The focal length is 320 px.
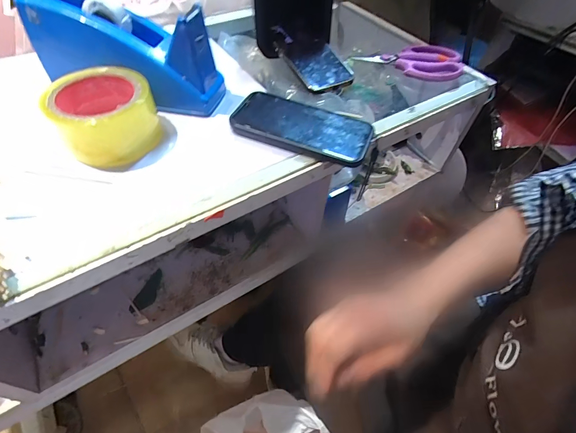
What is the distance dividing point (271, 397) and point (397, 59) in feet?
2.11

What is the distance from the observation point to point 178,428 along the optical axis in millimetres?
837

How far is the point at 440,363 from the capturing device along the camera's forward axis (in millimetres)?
402

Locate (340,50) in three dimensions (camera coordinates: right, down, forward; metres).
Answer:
(0.108, -0.342, 0.663)

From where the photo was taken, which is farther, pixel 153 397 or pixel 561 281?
pixel 153 397

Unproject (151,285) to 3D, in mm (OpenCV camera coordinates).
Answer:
(-183, 92, 432)

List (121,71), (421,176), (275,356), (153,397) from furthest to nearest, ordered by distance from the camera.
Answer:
(153,397)
(275,356)
(421,176)
(121,71)

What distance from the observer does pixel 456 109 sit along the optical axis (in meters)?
0.45

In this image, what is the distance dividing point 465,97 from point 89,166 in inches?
18.95

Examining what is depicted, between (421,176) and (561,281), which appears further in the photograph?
(421,176)

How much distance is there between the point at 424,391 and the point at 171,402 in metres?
0.72

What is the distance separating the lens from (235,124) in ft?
1.21

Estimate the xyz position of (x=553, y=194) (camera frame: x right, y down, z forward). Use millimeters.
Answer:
(215, -18, 260)

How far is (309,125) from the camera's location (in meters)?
0.37

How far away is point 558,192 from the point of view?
0.847 feet

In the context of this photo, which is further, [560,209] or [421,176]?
[421,176]

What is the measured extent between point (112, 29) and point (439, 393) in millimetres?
563

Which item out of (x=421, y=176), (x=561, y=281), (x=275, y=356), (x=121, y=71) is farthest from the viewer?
(x=275, y=356)

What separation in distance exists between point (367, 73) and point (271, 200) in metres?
0.36

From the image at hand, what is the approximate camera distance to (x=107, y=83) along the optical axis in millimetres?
355

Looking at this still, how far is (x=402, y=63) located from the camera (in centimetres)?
47.2

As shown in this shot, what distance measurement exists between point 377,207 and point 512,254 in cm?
22.3

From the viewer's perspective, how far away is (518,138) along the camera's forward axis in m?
0.74
